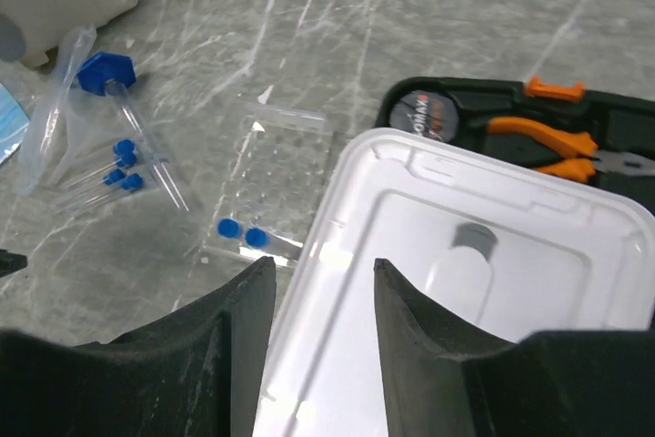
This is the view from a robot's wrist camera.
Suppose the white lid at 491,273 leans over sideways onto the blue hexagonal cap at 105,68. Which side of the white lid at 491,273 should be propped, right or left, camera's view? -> left
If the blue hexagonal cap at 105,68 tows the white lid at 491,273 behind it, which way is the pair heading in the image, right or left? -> left
